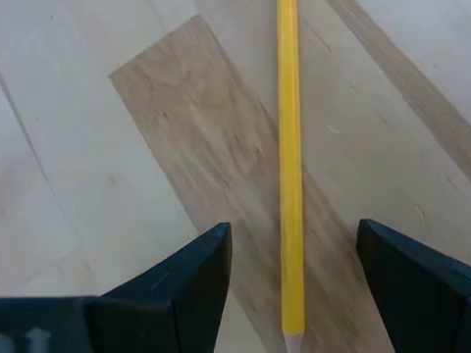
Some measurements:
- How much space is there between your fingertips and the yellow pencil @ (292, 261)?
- about 0.3 inches
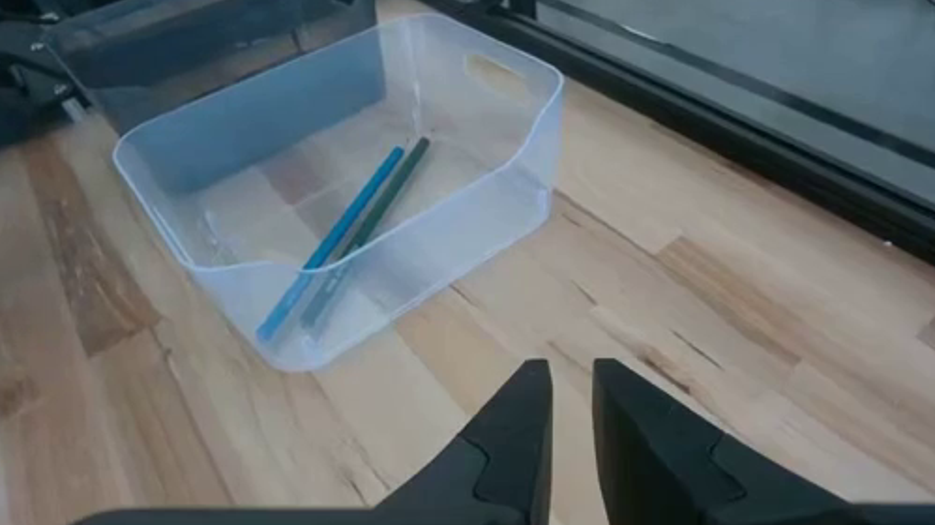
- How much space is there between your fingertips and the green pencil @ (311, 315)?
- about 7.5 inches
